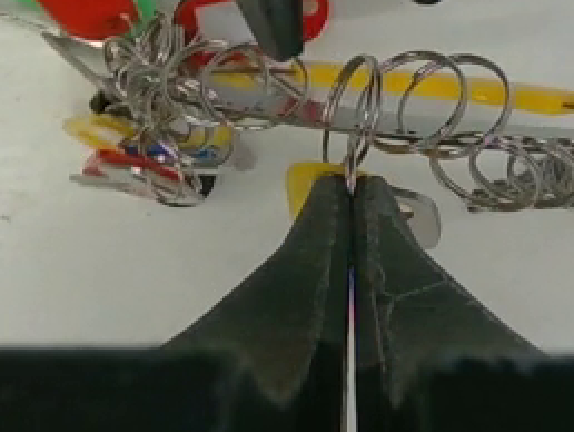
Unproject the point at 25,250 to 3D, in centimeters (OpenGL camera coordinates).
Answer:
(-7.8, -0.9, -27.4)

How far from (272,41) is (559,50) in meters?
0.181

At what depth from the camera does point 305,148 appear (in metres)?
0.280

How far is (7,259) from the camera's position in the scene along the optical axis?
274 mm

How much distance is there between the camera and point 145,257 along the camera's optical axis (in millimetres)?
281

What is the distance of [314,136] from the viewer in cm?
27.9

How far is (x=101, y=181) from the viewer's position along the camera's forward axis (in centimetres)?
26.4

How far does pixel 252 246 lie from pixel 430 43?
8.8cm

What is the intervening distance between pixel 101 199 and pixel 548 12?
0.518 feet

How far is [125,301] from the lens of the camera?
28.4cm

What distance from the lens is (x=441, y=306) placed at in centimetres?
9.0

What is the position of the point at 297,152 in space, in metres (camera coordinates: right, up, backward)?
(0.004, 0.021, -0.280)

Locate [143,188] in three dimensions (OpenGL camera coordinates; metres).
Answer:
(-0.043, 0.009, -0.272)

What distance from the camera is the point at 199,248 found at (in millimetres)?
284

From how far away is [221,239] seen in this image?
0.284 metres

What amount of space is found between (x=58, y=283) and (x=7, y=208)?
28 mm
